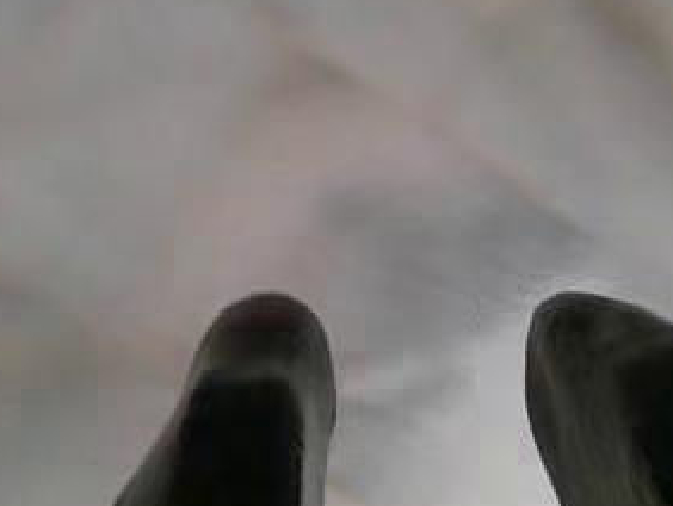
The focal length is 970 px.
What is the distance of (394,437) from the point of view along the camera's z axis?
65.0 cm

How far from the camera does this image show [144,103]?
0.736 metres

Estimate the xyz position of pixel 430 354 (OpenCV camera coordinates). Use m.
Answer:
(0.065, 0.071, 0.667)

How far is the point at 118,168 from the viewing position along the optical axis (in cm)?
72.2

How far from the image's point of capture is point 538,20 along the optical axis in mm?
761

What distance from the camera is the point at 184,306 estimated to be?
2.238 ft

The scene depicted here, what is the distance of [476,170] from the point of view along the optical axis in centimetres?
72.3

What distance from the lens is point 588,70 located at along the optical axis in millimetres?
754

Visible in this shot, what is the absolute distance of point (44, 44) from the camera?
0.745 m

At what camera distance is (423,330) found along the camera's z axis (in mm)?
672
